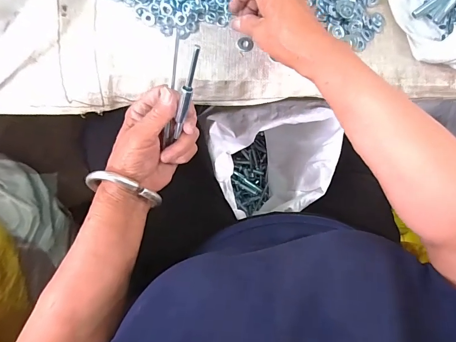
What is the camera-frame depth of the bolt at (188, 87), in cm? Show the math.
Edge pixels: (197, 45), (175, 140)
True size across the view ≈ 9.8 cm
Apparent size = √((197 − 175)² + (140 − 45)²) = 98 px
Focal length ≈ 330 px
Distance = focal length × true size ÷ apparent size = 330 × 9.8 ÷ 98 = 33.0 cm
